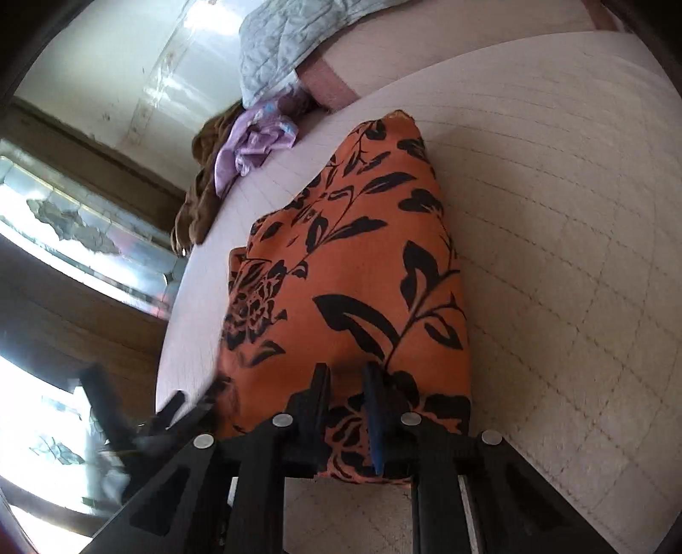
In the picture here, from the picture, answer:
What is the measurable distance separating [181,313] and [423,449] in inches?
28.16

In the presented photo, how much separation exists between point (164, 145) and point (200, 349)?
1.125 m

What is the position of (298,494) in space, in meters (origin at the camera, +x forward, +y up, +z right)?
(0.176, -0.168, -0.041)

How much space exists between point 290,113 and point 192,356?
1.982 ft

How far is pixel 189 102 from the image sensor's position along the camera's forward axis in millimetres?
700

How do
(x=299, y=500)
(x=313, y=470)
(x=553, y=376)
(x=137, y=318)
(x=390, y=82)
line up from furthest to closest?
1. (x=137, y=318)
2. (x=390, y=82)
3. (x=299, y=500)
4. (x=553, y=376)
5. (x=313, y=470)

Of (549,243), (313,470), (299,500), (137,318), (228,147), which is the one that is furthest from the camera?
(137,318)

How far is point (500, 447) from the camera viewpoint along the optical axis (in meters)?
0.060

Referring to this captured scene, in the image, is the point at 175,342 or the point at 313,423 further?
the point at 175,342

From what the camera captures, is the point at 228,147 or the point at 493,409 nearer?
the point at 493,409

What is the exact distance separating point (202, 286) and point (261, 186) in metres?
0.263

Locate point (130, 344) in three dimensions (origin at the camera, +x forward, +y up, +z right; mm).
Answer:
(777, -182, -869)

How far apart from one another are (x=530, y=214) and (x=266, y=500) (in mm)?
207

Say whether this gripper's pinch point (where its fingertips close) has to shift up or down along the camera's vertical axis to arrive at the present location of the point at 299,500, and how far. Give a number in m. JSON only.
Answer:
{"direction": "down", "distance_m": 0.136}

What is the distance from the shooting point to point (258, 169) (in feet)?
1.950

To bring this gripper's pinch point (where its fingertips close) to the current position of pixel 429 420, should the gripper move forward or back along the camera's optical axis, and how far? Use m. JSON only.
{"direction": "back", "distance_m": 0.054}

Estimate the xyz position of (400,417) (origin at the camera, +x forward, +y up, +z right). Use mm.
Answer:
(78, -39, 18)

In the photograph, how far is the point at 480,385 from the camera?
5.14 inches

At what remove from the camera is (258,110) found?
0.470 meters

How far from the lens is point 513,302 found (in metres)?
0.135

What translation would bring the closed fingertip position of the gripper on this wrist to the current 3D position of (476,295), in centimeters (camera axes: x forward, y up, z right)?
(2.3, 3.9, 8.3)

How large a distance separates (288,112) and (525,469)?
722mm

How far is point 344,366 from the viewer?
0.126 metres

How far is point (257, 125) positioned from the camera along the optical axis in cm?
48.7

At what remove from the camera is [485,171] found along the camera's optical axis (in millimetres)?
178

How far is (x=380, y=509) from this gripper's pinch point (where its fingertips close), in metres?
0.106

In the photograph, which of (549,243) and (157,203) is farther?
(157,203)
